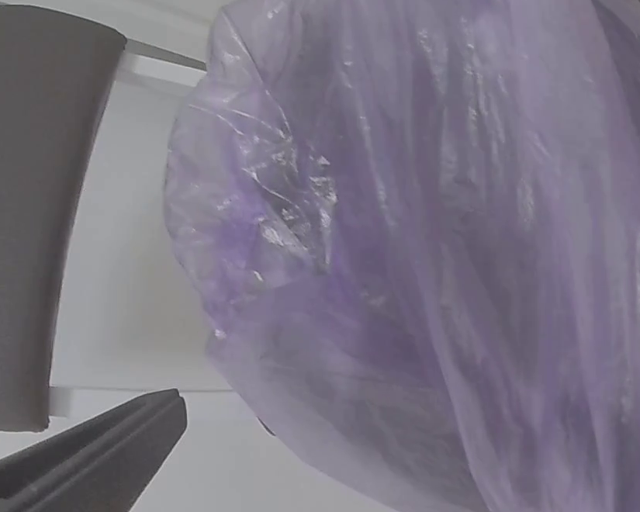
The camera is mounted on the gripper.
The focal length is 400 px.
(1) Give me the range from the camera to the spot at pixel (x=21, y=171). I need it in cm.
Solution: around 29.1 cm
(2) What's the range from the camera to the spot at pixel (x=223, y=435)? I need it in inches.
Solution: around 21.4 in
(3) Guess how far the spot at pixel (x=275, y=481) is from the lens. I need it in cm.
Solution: around 53.6 cm
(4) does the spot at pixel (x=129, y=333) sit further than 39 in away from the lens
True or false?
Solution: false
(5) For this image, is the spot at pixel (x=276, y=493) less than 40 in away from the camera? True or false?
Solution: true
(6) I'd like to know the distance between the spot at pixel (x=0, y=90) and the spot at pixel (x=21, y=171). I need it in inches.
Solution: around 3.3 in
